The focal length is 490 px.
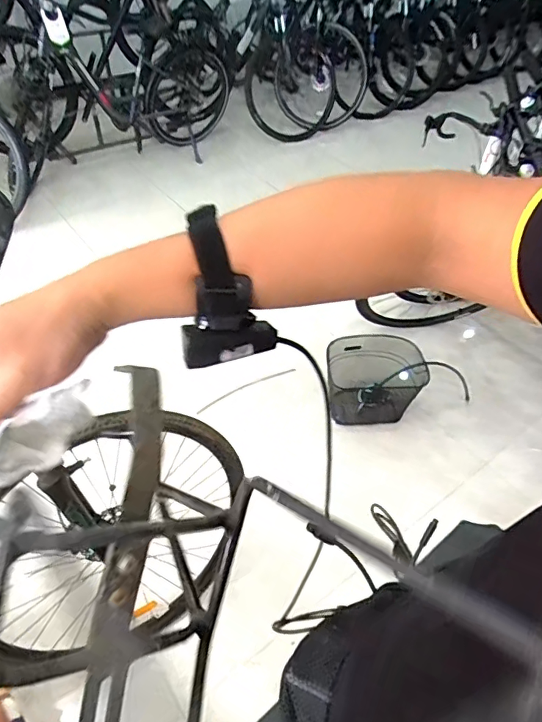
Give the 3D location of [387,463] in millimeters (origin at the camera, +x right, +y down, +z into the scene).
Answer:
(411, 362, 1718)

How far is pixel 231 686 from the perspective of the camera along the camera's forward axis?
4.063 ft

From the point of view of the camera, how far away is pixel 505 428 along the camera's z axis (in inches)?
76.75

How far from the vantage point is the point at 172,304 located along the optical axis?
0.321 meters

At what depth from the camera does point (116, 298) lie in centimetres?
31.1

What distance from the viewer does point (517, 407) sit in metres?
2.012

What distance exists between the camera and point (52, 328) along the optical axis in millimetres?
296

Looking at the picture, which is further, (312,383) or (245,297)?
(312,383)

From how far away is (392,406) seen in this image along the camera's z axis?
1.821 meters

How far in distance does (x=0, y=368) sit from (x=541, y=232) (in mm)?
309

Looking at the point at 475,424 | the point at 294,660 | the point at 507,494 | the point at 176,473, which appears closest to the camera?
the point at 294,660

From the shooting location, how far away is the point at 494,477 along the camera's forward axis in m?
1.753

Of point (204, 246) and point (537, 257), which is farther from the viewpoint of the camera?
point (204, 246)

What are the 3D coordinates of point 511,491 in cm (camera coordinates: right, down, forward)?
(84.4, 45.9, 171.2)

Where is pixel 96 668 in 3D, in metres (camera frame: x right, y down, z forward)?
(-0.081, 0.143, 0.227)

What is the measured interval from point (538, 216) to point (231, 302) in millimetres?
181

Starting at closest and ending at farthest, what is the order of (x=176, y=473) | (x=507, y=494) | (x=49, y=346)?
(x=49, y=346), (x=176, y=473), (x=507, y=494)

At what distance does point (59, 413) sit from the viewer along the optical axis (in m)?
0.309

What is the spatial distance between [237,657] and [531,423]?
1435mm

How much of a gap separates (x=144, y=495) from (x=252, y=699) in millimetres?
1283

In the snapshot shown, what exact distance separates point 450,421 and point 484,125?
1.452m

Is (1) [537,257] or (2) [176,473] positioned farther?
(2) [176,473]

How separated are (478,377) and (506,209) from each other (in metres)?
1.890
